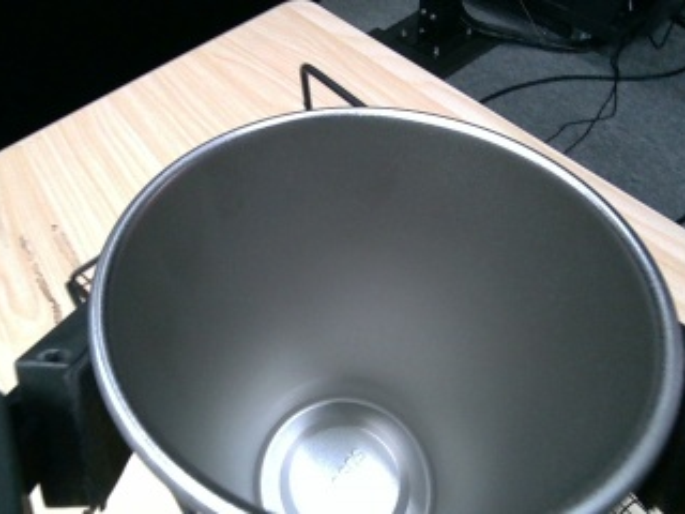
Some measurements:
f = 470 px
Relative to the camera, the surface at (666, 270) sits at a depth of 11.1in.
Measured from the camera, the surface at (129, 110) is 15.5in away.
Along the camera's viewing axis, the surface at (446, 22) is 53.8in out.
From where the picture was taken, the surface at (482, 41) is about 56.3in away.
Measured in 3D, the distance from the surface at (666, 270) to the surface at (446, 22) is 50.8in.
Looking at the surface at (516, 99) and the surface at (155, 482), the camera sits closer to the surface at (155, 482).
